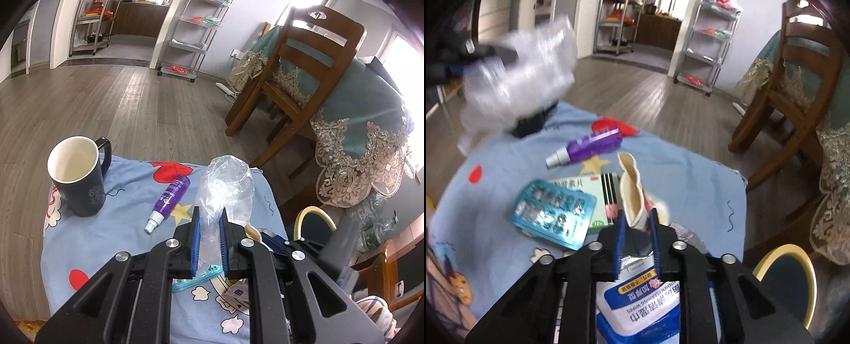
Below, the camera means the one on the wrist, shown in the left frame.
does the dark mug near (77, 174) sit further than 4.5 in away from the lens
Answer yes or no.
Yes.

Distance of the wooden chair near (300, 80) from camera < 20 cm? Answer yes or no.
No.

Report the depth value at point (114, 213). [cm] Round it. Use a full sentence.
In camera coordinates, point (114, 213) has a depth of 24 cm.

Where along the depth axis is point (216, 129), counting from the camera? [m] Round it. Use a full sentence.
Along the camera's viewing axis, point (216, 129) is 0.96 m out.

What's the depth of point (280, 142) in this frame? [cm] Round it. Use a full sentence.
The depth of point (280, 142) is 63 cm.

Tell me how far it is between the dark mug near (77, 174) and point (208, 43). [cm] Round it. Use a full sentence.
The 3D distance between the dark mug near (77, 174) and point (208, 43) comes to 142 cm.

